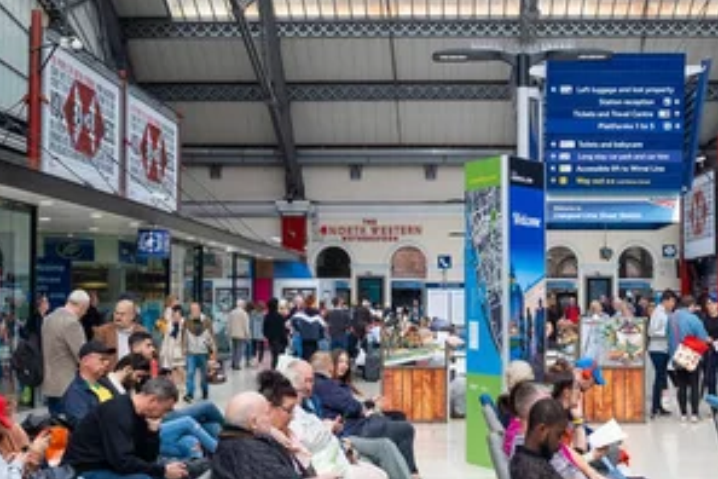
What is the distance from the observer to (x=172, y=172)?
78.5ft

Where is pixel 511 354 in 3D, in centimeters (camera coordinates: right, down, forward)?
(137, 103, 1007)

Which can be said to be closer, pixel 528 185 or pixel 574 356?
pixel 528 185

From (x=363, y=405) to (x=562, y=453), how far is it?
13.0ft

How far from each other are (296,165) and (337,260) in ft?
14.2

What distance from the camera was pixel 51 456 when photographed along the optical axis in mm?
6693

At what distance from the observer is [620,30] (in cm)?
3367

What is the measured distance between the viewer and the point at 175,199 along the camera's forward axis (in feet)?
78.4

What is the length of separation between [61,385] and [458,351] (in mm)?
6290

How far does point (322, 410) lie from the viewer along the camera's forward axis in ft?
27.3

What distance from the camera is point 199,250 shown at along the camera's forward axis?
24139 millimetres

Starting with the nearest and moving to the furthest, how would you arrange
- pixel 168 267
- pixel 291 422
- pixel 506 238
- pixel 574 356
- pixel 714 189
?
pixel 291 422
pixel 506 238
pixel 574 356
pixel 168 267
pixel 714 189

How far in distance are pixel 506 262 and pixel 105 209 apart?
739 centimetres

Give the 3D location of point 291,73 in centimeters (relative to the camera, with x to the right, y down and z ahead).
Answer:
(-215, -532, 3673)

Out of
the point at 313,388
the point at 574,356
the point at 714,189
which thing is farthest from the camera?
the point at 714,189

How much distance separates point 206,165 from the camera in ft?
132

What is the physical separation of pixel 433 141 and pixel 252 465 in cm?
3494

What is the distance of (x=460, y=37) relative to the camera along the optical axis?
33911 mm

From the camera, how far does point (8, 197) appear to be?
14.0 m

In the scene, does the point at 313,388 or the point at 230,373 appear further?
the point at 230,373

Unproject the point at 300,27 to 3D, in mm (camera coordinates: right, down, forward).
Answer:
(-1719, -6353, 34317)

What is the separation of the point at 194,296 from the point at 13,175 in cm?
1128

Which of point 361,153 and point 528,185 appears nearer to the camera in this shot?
point 528,185
